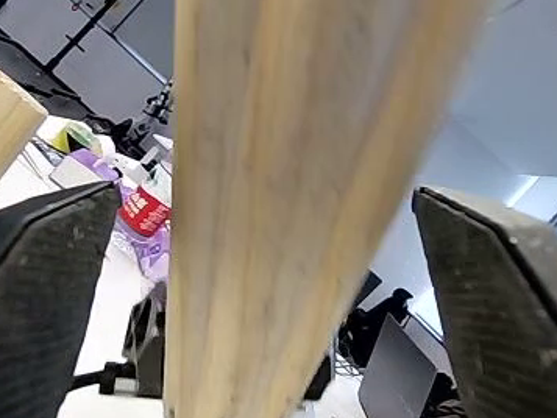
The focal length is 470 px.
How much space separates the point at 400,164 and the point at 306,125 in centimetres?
1.8

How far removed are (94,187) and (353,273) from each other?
0.180 feet

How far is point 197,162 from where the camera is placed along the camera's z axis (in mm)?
78

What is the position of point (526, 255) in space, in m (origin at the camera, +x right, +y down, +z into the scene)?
(0.033, 0.006, 0.063)

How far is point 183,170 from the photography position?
0.262 ft

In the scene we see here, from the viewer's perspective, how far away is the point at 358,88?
0.219 feet

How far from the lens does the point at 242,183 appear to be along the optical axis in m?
0.079

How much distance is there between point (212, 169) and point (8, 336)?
3.7 cm

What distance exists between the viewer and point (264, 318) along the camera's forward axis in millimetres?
104

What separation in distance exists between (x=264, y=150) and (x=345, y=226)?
0.072 ft

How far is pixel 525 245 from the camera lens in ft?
0.213

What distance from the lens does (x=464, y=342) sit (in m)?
0.078

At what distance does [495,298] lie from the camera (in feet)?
0.221

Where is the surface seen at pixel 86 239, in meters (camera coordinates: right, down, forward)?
(-0.037, 0.006, 0.091)

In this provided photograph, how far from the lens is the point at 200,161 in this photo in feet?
0.254

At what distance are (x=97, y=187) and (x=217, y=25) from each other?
0.049 metres

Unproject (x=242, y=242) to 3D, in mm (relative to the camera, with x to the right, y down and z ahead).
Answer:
(-7, 6, 88)
